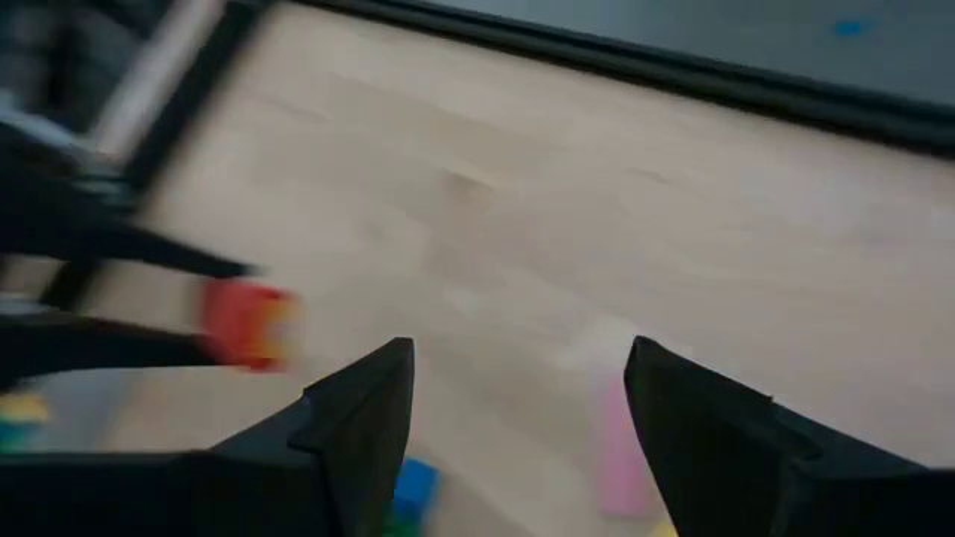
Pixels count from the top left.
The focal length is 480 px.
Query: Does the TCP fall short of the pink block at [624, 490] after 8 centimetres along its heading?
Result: Yes
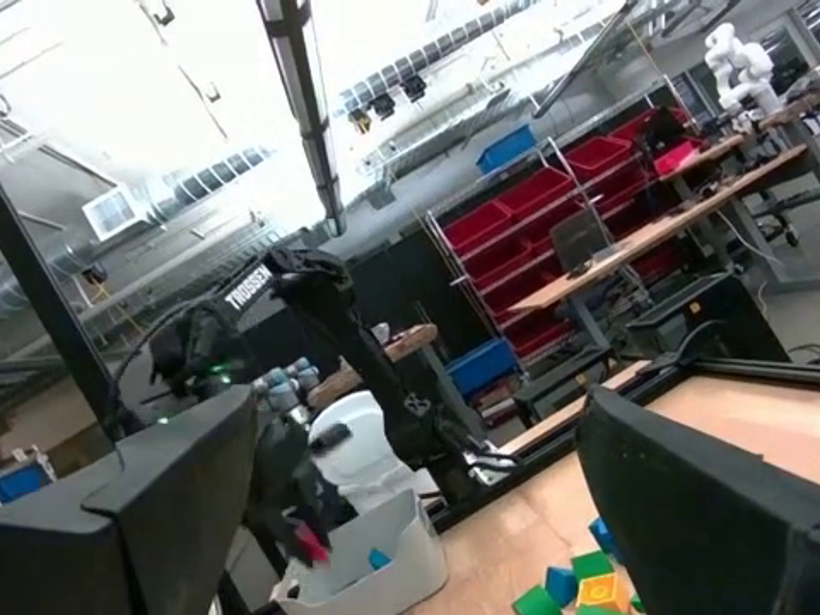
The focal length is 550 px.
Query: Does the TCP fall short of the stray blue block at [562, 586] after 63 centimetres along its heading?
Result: No
